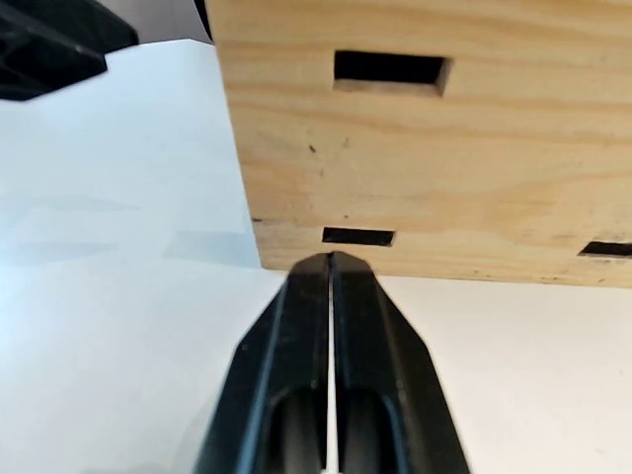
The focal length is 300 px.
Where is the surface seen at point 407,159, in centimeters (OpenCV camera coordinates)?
(3.4, -3.6, 11.6)

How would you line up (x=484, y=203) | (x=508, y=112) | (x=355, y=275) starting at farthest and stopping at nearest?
(x=484, y=203) → (x=508, y=112) → (x=355, y=275)

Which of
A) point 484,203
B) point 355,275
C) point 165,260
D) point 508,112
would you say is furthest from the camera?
point 165,260

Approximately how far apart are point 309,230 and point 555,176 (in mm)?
105

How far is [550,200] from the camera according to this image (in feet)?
0.418

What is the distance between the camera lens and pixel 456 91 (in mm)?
96

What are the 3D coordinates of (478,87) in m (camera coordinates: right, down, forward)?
(0.050, -0.052, 0.095)

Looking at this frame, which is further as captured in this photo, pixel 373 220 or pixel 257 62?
pixel 373 220

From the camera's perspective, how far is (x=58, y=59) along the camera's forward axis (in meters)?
0.104

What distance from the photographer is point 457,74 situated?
9.2cm

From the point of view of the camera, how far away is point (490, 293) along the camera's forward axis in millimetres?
169

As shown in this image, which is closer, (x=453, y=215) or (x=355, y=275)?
(x=355, y=275)

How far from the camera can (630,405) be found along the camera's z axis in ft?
0.409

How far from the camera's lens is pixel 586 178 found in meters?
0.117

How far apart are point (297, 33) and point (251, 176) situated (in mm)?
56

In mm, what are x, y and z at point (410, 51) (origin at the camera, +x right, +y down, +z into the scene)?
(27, -59, 88)

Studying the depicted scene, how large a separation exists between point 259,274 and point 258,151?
0.079 m

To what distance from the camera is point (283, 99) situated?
10.1 centimetres

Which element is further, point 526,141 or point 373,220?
point 373,220

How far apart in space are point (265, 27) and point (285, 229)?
0.085 meters

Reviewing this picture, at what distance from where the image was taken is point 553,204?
0.129m

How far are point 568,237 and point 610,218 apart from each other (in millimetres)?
17

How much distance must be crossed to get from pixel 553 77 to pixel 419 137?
41 mm
